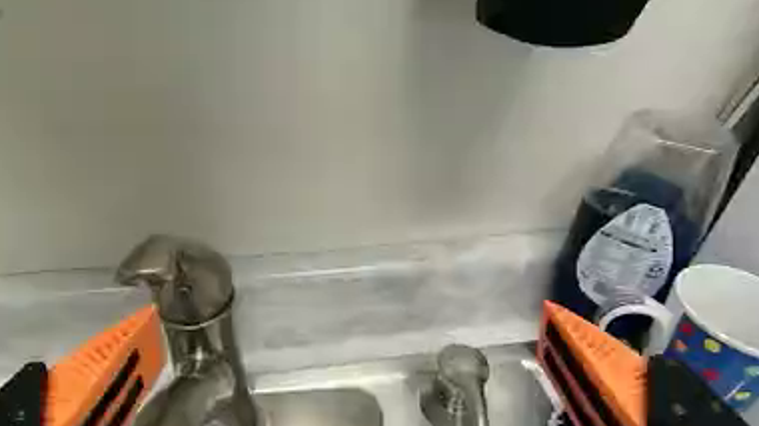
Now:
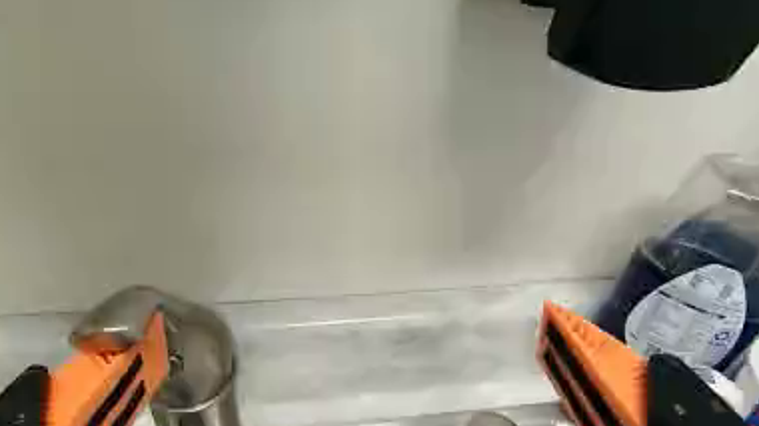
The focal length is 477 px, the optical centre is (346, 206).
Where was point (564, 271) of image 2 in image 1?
[521, 224]
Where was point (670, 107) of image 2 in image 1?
[604, 69]
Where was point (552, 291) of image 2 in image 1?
[513, 243]
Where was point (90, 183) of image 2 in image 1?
[103, 148]
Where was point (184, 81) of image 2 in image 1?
[181, 56]
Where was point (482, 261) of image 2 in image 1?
[450, 214]
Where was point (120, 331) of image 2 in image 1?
moved
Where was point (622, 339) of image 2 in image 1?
[574, 278]
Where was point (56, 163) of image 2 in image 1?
[73, 131]
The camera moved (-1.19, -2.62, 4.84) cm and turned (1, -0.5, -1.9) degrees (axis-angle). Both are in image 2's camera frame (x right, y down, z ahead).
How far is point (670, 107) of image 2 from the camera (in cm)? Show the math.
Same point in image 1: (604, 69)
Lens distortion: small
With the camera's turn undone = (604, 69) rotated by (-1, 0.5, 1.9) degrees = (612, 86)
Shift in x = 612 - 670 = -58 px
Pixels from centre = 612 - 346 = 266 px
Depth = (focal length · move right - pixels from centre · move ahead) / shift = (477 · (-1.19) - 266 · 4.84) / (-58) = (-567.63 - 1287.44) / (-58) = -1855.07 / (-58) = 32.0 cm
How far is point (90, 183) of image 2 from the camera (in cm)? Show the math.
Same point in image 1: (103, 148)
Lens distortion: small
With the camera's turn undone = (103, 148) rotated by (-1, 0.5, 1.9) degrees = (111, 149)
Shift in y = 149 - 183 = -34 px
Pixels from centre = 149 - 206 = -57 px
Depth = (focal length · move down - pixels from centre · move ahead) / shift = (477 · (-2.62) - (-57) · 4.84) / (-34) = (-1249.74 - (-275.88)) / (-34) = -973.86 / (-34) = 28.6 cm
